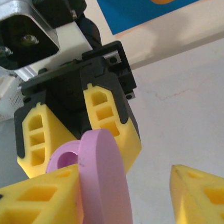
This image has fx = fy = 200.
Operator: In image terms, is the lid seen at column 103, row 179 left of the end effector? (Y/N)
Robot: Y
